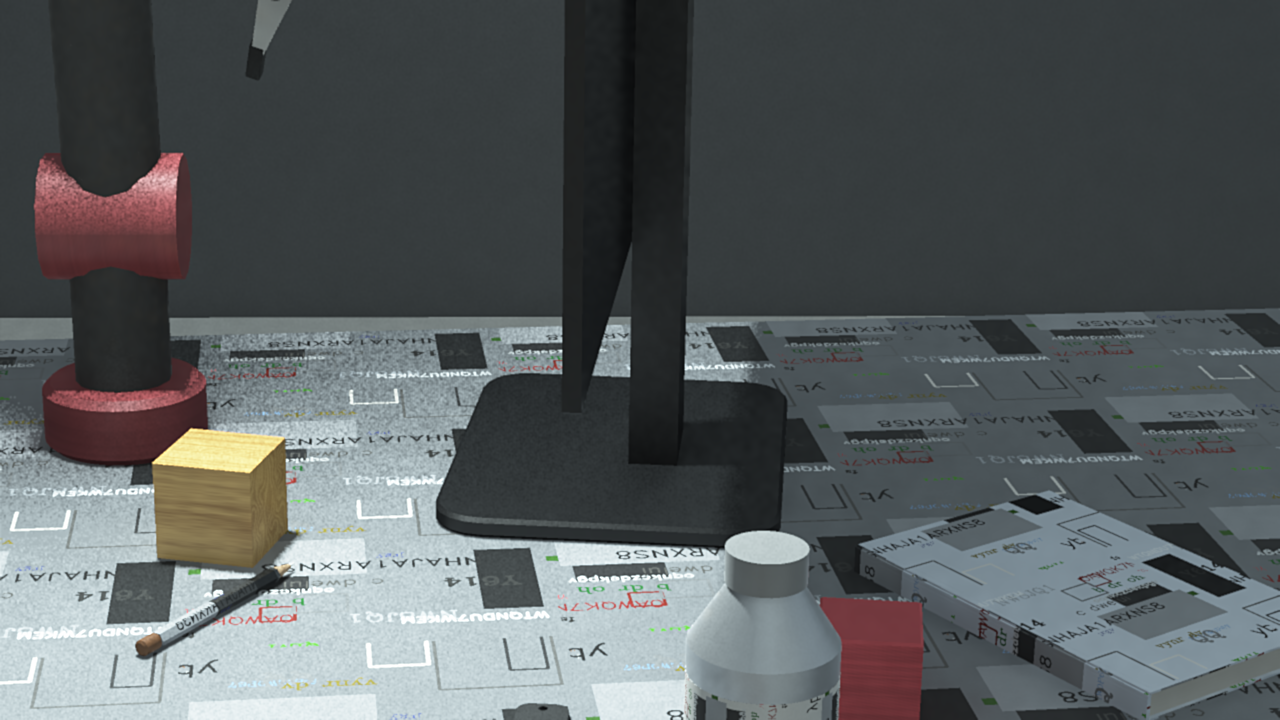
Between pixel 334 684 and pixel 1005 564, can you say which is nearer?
pixel 334 684

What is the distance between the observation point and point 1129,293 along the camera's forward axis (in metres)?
3.852

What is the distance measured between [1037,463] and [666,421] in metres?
0.203

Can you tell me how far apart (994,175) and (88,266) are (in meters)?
2.697

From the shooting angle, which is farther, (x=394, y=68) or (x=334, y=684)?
(x=394, y=68)

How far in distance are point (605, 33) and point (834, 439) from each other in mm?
360

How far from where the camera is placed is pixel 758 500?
1186mm

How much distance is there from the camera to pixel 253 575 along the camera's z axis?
111.4cm

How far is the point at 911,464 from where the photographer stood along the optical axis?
4.150ft

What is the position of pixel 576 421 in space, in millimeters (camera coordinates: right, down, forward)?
(-34, 33, 1289)

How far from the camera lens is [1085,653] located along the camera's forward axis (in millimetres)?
1020

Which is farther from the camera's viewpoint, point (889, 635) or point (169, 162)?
point (169, 162)

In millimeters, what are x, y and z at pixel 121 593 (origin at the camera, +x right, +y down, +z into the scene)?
(-236, 106, 1093)

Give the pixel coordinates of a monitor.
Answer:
(669,442)

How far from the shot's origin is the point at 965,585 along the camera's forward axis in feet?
3.558

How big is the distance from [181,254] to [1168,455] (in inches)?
20.88

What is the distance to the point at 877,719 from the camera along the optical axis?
3.183 ft

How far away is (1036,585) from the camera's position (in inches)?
42.75

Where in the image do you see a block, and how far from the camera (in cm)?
(878, 657), 96.1 cm
